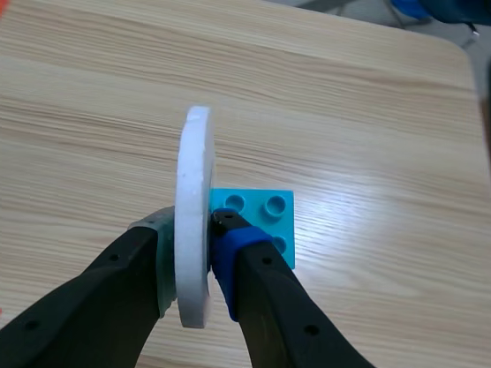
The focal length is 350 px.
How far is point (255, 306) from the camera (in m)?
0.08
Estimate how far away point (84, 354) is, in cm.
6.9
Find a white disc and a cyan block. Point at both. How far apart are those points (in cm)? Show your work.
White disc: at (195, 165), depth ≈ 9.6 cm
Cyan block: at (268, 209), depth ≈ 14.1 cm
Offset across the image ≈ 2.7 cm
Depth offset = 14.1 - 9.6 = 4.5 cm
Straight-line distance = √(offset across the image² + depth offset²) = √(2.7² + 4.5²) = 5.2 cm
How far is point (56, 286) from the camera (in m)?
0.26
